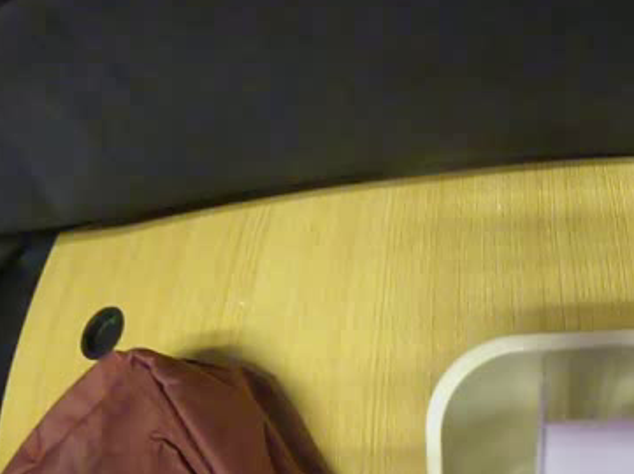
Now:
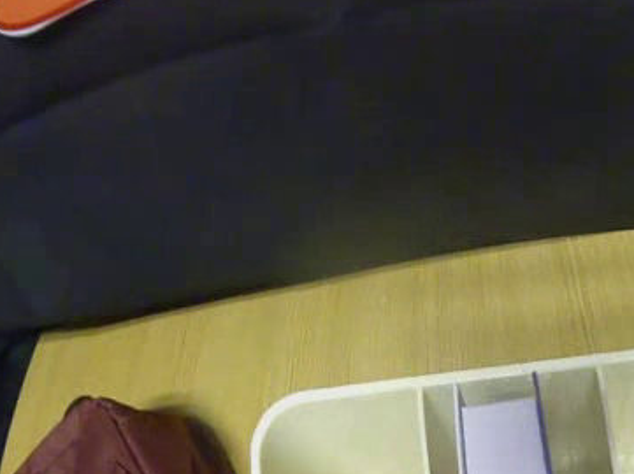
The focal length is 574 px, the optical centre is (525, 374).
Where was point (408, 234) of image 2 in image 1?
[551, 141]
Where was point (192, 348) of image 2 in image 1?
[247, 263]
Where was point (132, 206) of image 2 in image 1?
[195, 81]
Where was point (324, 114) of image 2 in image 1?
out of view
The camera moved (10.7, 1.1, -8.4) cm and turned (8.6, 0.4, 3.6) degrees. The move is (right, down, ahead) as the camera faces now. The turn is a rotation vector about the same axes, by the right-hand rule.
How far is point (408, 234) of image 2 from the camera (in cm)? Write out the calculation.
Match in image 1: (551, 141)
Lens distortion: too large to triangulate
Estimated depth ≈ 47.6 cm
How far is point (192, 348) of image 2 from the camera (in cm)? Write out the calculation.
Match in image 1: (247, 263)
Lens distortion: too large to triangulate
Estimated depth ≈ 51.8 cm
